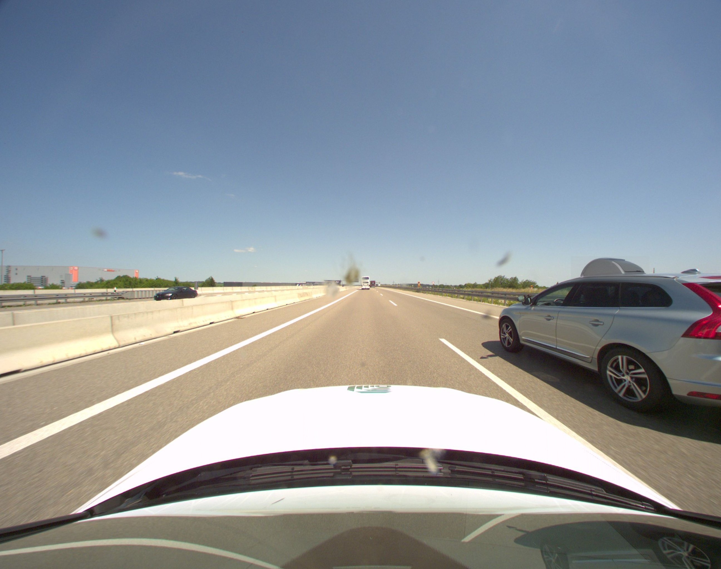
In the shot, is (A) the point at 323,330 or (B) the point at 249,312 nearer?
(A) the point at 323,330

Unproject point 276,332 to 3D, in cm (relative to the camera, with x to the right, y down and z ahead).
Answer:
(-294, 162, 890)

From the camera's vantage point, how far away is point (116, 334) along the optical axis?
681 centimetres

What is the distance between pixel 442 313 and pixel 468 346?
7435 mm

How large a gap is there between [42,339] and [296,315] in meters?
9.00

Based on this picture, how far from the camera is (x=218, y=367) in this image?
5.13 metres

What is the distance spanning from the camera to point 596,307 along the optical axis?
4020mm

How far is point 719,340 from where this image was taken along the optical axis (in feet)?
7.94

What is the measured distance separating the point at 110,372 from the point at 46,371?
1.31 metres

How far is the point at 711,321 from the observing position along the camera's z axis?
99.5 inches

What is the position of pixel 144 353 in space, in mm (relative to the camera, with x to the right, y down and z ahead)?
(-5123, 1623, 6248)

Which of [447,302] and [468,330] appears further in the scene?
[447,302]

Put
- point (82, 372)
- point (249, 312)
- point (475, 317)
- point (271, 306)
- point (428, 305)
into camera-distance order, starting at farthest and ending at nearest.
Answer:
1. point (428, 305)
2. point (271, 306)
3. point (249, 312)
4. point (475, 317)
5. point (82, 372)

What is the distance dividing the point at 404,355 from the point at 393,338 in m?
1.87

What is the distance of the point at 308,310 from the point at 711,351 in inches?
616

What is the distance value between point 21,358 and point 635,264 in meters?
41.9

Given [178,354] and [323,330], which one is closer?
[178,354]

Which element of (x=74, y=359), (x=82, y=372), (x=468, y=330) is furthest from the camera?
(x=468, y=330)

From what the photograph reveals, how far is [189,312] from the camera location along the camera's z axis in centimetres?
971

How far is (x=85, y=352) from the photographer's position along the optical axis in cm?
591

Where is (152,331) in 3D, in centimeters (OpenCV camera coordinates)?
(-623, 142, 789)

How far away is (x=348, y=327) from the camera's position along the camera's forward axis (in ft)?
32.0

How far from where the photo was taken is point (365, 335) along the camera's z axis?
799 centimetres
